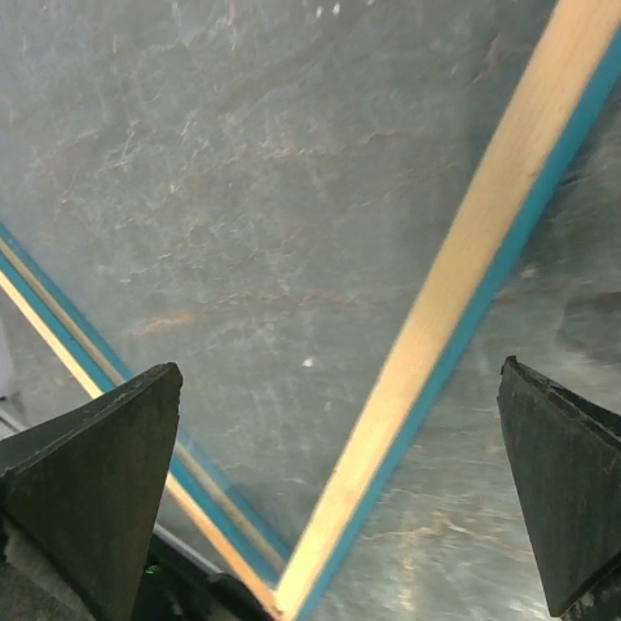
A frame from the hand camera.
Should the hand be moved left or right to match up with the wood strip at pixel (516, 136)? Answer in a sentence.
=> With the gripper as reference, the wood strip at pixel (516, 136) sits to the right.
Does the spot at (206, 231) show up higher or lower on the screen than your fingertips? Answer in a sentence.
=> In the shot, the spot at (206, 231) appears higher than the fingertips.
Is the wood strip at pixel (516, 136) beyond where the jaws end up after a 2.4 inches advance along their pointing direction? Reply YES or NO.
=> NO.
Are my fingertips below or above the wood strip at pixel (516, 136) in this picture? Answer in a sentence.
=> In the picture, the fingertips are below the wood strip at pixel (516, 136).
